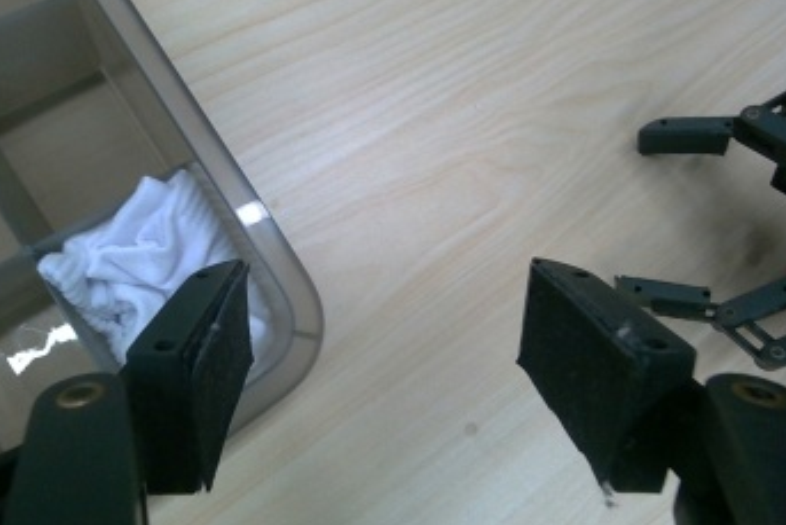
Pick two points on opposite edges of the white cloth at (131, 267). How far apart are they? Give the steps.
Actual size ≈ 5.6 cm
Edge pixels: (81, 312), (205, 201)
Size in the image = √((205 - 81)² + (312 - 201)²) = 166 px
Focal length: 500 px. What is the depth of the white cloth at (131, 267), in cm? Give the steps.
Distance from the camera = focal length × actual size / size in the image = 500 × 5.6 / 166 = 16.9 cm
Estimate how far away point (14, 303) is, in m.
0.192
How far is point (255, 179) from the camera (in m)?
0.230
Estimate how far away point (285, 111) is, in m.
0.238
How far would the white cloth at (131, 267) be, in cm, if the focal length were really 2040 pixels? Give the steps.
Distance from the camera = focal length × actual size / size in the image = 2040 × 5.6 / 166 = 68.8 cm
